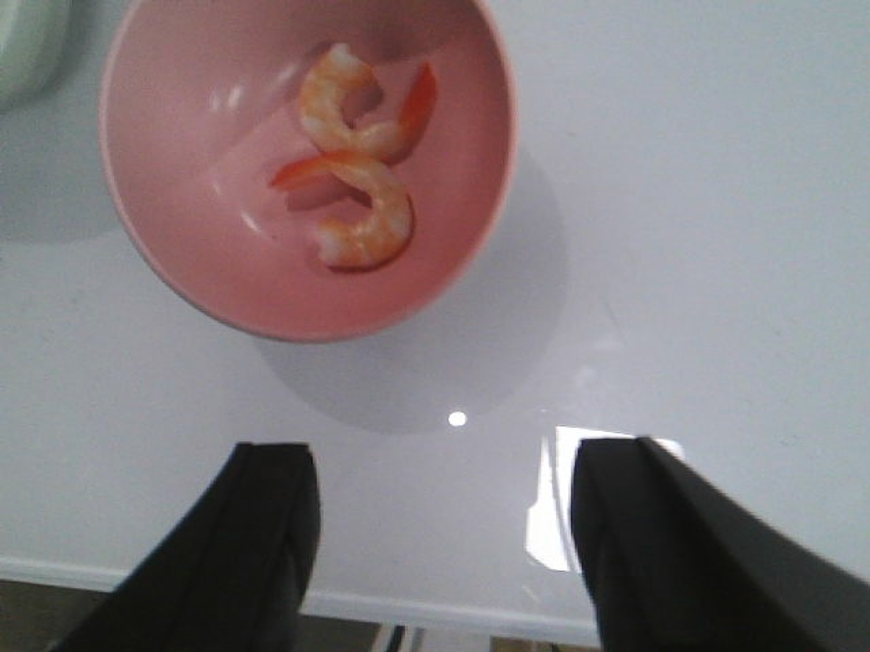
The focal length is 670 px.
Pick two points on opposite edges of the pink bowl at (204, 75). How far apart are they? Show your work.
True size: about 13.1 cm
Edges: (106, 170), (511, 170)
Size in pixels = 511 - 106 = 405 px
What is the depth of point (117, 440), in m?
0.29
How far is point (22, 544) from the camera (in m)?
0.29
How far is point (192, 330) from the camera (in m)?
0.28
